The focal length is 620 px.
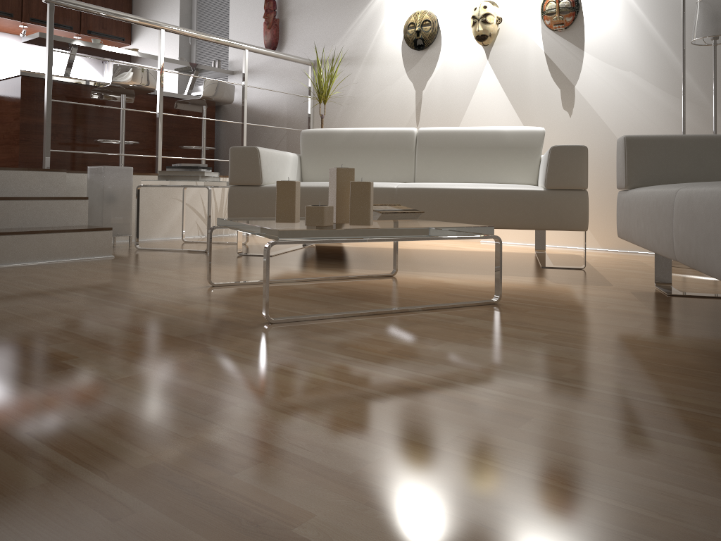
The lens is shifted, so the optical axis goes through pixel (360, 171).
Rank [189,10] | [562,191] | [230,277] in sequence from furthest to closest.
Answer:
[189,10] → [562,191] → [230,277]

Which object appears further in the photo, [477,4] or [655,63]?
[477,4]

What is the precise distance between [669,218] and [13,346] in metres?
1.61

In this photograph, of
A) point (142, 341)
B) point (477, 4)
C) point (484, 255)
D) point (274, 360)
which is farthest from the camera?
point (477, 4)

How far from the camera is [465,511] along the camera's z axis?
2.29 ft

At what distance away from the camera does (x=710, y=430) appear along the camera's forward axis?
0.94 meters

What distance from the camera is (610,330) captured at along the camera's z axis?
5.32ft

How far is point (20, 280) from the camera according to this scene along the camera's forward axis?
7.70 ft

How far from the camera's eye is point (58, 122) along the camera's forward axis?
4952 mm

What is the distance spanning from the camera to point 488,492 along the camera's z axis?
29.2 inches

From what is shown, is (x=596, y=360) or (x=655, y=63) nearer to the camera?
(x=596, y=360)

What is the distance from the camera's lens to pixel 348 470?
0.79m

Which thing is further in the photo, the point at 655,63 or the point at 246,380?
the point at 655,63

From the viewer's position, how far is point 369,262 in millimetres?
3069

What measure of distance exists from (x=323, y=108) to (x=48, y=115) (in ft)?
7.55

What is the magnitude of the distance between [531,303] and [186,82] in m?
5.58

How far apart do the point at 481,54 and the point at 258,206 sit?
7.03 ft

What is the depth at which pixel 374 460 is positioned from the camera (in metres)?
0.83

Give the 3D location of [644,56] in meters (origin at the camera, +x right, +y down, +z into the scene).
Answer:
(1.72, -0.70, 3.74)

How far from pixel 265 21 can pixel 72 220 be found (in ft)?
9.88

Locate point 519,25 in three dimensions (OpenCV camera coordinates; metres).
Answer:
(1.09, -1.01, 4.25)

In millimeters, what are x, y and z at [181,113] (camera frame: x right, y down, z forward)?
(-1702, -558, 5857)

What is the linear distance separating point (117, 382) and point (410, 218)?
1331 millimetres
